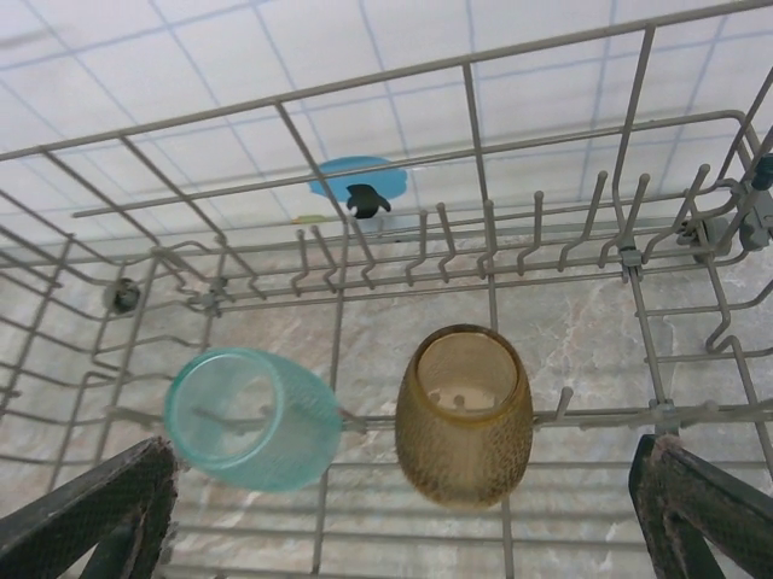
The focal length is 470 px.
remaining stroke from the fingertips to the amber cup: 8.1 centimeters
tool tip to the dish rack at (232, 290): 34.5 centimeters
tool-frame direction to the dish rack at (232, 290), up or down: down
